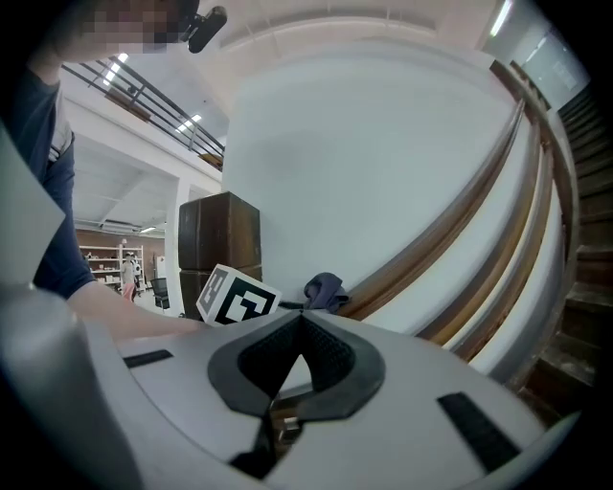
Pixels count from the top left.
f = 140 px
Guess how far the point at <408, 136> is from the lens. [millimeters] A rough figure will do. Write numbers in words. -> Three hundred twenty-two millimetres
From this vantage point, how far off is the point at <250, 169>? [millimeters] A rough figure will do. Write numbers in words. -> Four hundred one millimetres
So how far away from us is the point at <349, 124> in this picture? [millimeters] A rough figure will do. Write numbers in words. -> Three hundred fifty-four millimetres
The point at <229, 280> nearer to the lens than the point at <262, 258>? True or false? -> True
